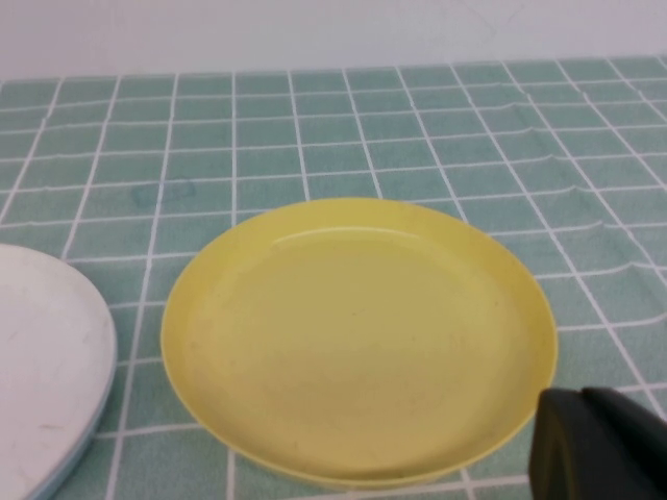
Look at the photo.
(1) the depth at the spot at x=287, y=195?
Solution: roughly 40.5 centimeters
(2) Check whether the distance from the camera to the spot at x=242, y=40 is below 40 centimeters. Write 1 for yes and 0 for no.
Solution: 0
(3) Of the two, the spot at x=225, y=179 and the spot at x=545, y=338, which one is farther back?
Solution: the spot at x=225, y=179
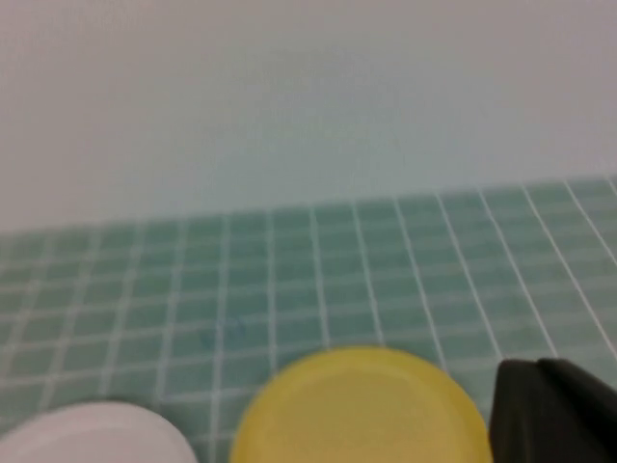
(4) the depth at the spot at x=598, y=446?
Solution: roughly 8.2 centimeters
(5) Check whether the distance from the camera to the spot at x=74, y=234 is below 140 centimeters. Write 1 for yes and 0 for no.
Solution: 1
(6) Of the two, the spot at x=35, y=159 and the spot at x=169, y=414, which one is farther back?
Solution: the spot at x=35, y=159
